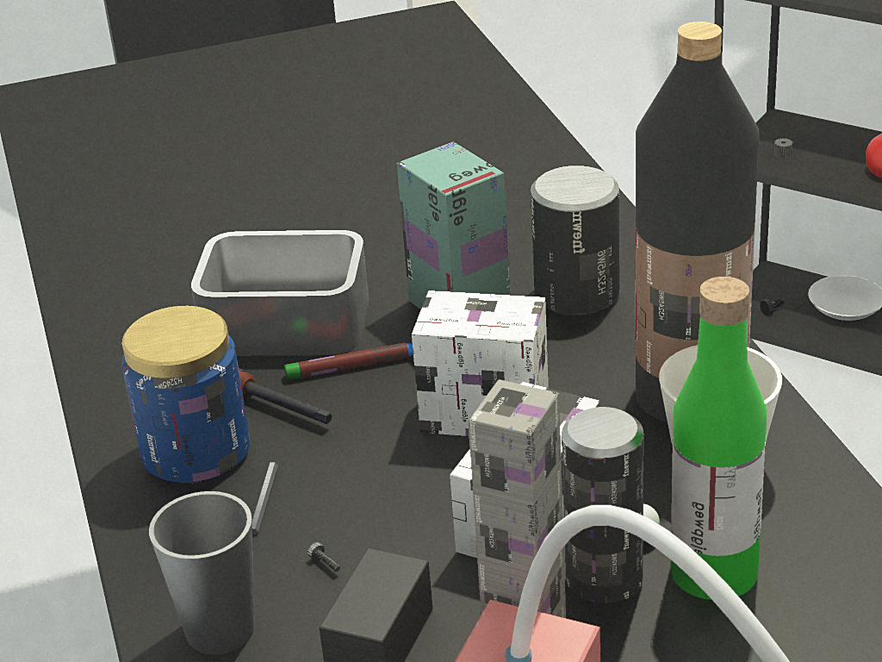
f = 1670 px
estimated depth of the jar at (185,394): 4.0 ft
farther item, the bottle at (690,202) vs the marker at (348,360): the marker
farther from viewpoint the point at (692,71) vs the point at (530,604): the point at (692,71)
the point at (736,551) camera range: 3.6 ft
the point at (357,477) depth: 4.2 ft
